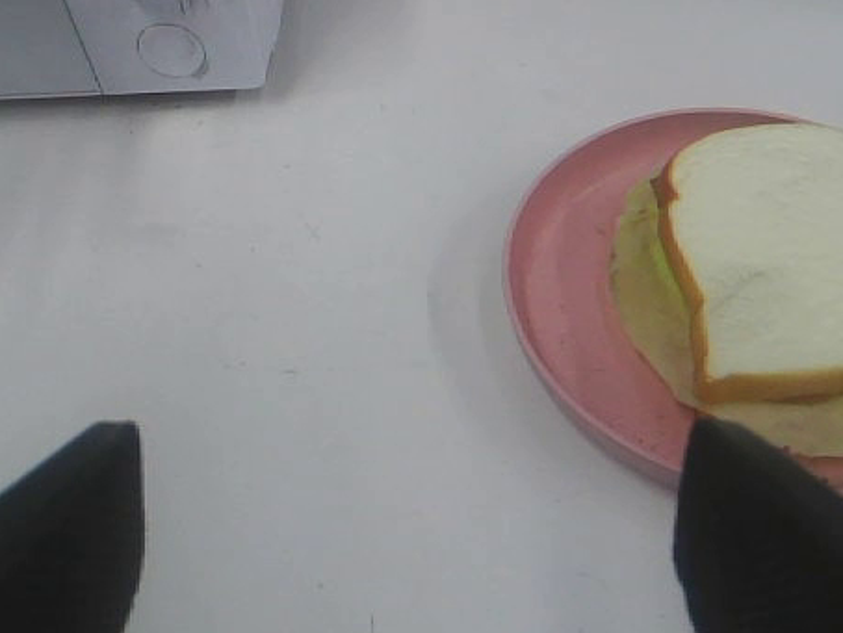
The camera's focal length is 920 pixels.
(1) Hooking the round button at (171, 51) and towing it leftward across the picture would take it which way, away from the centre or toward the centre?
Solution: Away from the centre
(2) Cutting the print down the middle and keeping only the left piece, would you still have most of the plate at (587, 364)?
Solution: No
